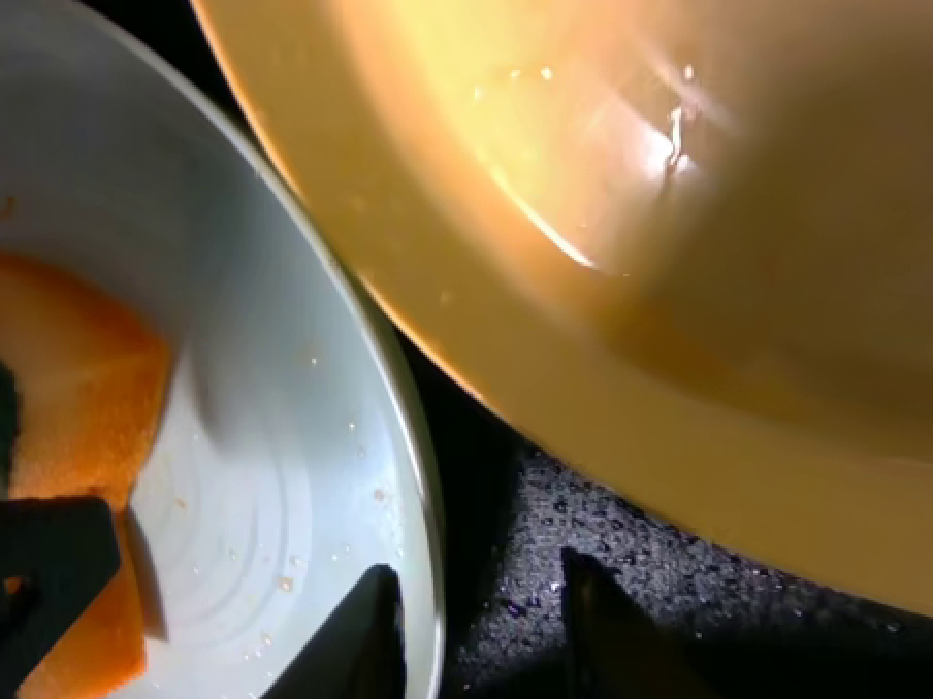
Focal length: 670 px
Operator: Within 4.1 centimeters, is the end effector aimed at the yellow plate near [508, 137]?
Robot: No.
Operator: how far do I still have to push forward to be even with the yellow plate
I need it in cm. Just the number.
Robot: 2.8
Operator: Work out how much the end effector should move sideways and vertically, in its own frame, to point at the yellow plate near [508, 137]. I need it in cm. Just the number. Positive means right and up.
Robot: [0.6, 6.2]
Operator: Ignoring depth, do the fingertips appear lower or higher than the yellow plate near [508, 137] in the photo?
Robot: Lower.
